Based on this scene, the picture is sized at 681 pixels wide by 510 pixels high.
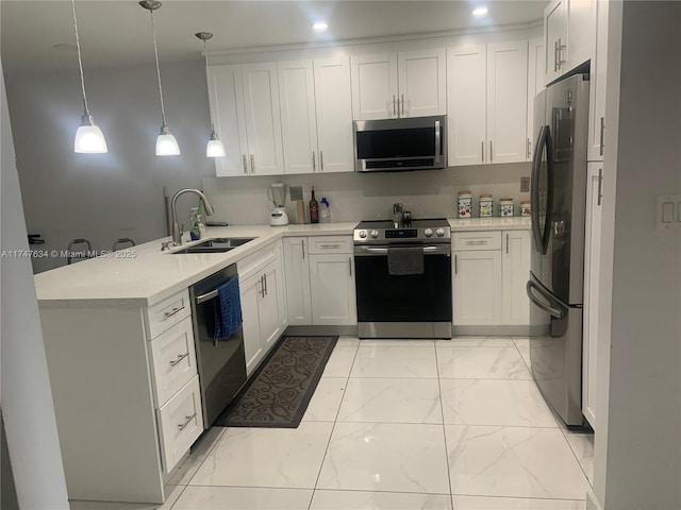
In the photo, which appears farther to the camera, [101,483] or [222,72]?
[222,72]

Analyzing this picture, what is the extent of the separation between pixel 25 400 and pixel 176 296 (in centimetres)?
156

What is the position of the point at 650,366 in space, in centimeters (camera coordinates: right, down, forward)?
(103, 37, 158)

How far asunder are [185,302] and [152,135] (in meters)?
2.76

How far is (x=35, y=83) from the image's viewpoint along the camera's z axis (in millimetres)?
4543

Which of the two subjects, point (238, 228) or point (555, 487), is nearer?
point (555, 487)

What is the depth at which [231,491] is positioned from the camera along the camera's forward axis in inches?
84.7

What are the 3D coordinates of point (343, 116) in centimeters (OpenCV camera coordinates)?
(2, -117, 404)

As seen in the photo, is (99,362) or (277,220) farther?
(277,220)

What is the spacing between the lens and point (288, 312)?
4098 millimetres

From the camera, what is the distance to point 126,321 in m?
1.98

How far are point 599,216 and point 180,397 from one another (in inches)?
81.2

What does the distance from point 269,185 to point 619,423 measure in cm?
352

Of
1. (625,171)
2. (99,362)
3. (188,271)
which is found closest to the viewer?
(625,171)

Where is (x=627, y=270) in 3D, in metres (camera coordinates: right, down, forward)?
(0.92, 0.05, 1.54)

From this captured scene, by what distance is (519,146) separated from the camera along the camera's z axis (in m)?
3.88

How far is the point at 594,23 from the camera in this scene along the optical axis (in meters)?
2.06

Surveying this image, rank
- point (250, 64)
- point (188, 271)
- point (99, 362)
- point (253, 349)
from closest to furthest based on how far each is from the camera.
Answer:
1. point (99, 362)
2. point (188, 271)
3. point (253, 349)
4. point (250, 64)

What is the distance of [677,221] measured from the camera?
4.97 ft

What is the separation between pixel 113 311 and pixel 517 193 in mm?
3419

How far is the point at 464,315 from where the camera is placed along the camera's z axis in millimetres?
3877

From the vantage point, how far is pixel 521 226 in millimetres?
3682

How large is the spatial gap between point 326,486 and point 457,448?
2.25 feet
